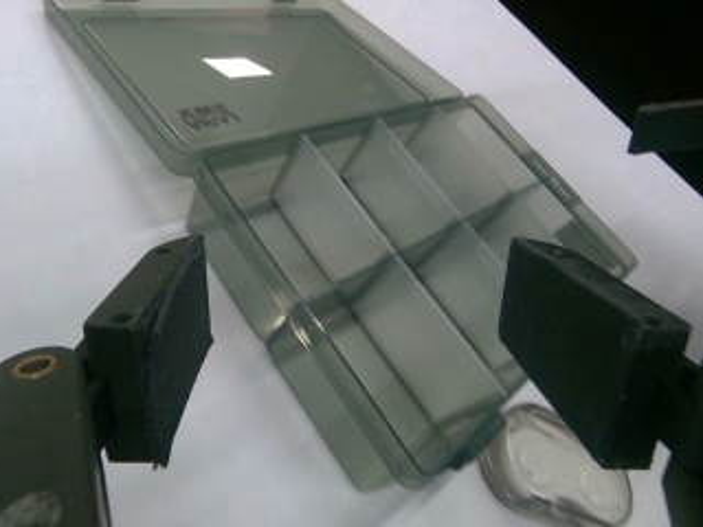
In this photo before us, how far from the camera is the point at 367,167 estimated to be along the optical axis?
0.792 feet

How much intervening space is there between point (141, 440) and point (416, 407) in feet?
0.483

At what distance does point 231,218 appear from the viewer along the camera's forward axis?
0.161 meters

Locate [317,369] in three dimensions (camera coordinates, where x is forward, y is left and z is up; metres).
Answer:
(0.160, 0.012, -0.036)

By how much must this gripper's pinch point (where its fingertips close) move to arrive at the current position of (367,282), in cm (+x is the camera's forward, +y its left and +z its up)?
(7.8, -0.7, -0.5)

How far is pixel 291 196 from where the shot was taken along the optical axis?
21.5cm

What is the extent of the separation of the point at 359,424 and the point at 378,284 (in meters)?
0.062

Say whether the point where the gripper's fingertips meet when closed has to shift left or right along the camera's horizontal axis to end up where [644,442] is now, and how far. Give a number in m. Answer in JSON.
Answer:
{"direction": "right", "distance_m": 0.039}

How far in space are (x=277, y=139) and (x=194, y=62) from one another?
0.337ft

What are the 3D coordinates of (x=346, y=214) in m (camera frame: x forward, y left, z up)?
(0.196, 0.003, 0.020)

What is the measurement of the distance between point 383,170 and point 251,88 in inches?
3.69

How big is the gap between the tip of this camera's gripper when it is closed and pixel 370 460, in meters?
0.076

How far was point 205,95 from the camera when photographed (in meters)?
0.245

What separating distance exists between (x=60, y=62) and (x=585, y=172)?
372mm

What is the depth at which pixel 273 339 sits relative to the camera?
0.173 m

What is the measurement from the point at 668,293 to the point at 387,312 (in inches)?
10.07

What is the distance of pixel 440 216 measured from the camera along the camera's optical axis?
8.70 inches

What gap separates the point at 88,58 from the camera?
0.202 m

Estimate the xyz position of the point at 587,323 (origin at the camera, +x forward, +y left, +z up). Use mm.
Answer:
(69, -32, -8)

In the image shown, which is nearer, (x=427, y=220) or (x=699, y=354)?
(x=427, y=220)

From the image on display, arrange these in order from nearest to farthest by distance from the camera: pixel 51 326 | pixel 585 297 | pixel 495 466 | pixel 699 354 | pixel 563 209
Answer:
pixel 585 297 < pixel 51 326 < pixel 495 466 < pixel 563 209 < pixel 699 354

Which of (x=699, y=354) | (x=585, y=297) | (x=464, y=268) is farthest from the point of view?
(x=699, y=354)

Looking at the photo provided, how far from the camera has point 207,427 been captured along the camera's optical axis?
15.8 centimetres

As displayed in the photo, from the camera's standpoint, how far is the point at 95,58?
0.650 ft

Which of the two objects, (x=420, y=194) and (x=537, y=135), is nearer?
(x=420, y=194)

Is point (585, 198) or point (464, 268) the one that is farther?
point (585, 198)

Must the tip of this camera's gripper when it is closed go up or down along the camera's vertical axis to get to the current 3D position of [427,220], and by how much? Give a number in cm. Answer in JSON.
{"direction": "up", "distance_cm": 2.2}
